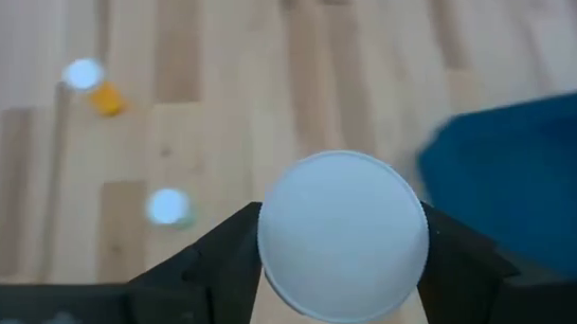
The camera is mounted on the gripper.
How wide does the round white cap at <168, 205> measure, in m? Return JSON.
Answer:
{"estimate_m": 0.029}
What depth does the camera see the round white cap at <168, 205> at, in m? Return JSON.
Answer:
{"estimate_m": 0.246}
